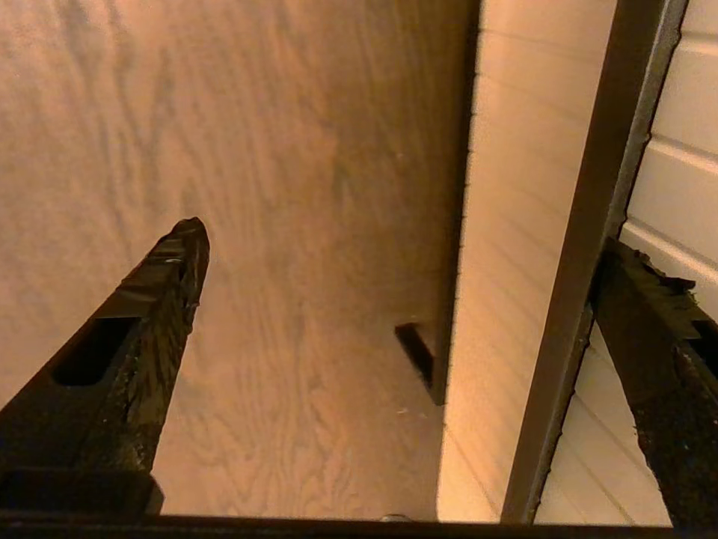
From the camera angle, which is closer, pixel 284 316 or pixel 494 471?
pixel 494 471

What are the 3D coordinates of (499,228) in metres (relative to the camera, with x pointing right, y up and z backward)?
(0.077, 0.022, -0.266)

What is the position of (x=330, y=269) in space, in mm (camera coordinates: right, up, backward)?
(-25, 0, -434)

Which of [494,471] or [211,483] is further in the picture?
[211,483]

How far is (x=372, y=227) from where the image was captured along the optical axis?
42.6 cm

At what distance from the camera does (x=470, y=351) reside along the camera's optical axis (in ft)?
1.09

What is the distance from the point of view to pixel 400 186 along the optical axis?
41.5cm

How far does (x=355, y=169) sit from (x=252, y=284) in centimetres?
13.2

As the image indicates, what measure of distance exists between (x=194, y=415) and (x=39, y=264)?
0.673ft

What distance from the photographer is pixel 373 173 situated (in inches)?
15.75

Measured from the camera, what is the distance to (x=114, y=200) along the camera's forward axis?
0.34 meters

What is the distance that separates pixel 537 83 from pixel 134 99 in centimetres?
25.1

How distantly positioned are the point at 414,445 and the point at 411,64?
450 mm

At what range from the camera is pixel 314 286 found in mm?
437

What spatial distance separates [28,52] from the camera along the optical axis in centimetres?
28.4

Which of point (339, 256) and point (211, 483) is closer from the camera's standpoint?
point (339, 256)

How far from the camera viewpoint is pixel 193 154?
34.6 cm

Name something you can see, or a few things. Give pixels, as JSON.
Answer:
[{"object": "thin dark bar handle", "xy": [609, 186]}]
